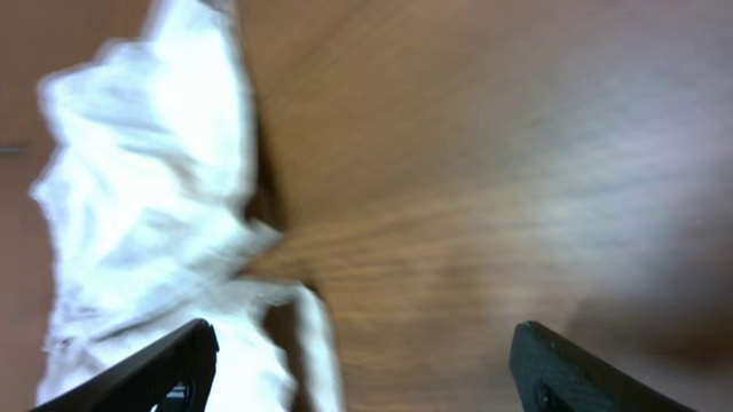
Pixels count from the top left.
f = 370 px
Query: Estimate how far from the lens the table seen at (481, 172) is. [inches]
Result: Roughly 5.9 in.
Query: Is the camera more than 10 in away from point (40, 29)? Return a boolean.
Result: True
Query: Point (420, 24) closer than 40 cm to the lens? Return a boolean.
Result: True
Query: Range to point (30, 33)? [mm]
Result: Roughly 518 mm.
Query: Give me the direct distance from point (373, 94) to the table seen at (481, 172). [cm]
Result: Roughly 7.0 cm.
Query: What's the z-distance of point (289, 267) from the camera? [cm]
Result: Roughly 22.5 cm.
